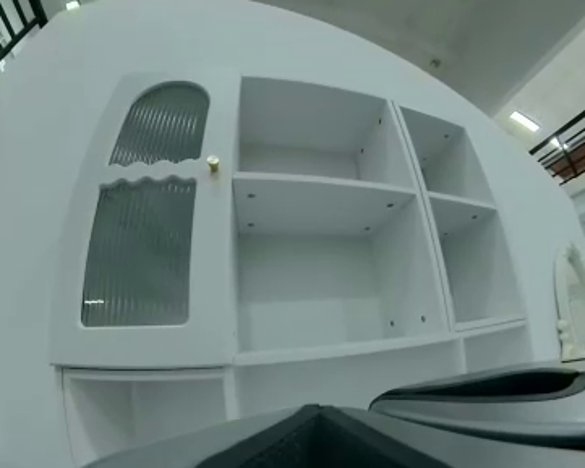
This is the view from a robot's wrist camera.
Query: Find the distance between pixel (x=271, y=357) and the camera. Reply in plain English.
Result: About 33.9 centimeters.
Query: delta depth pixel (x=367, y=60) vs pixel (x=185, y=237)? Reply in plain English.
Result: Close to 83.3 centimeters.
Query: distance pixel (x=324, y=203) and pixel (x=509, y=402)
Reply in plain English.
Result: Roughly 51.4 centimeters.
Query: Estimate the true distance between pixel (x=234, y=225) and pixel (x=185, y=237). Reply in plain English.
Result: Approximately 11.2 centimeters.
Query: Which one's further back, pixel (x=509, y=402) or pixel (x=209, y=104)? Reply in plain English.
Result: Pixel (x=209, y=104) is farther.
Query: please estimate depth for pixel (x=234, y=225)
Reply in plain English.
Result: Somewhere near 48.1 centimeters.
